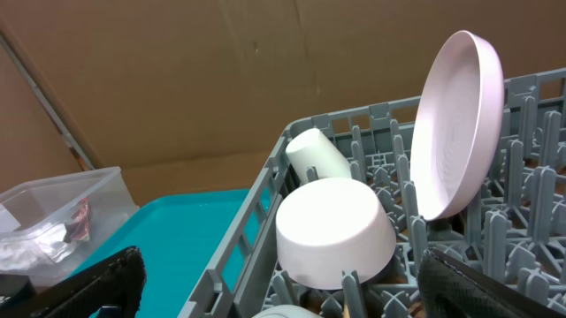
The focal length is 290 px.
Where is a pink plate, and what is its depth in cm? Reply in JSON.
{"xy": [461, 106], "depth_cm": 28.9}
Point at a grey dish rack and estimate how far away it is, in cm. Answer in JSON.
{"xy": [504, 237], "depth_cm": 20.5}
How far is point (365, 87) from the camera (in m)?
0.554
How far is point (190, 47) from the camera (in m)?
0.627
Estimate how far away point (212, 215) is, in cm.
49.3
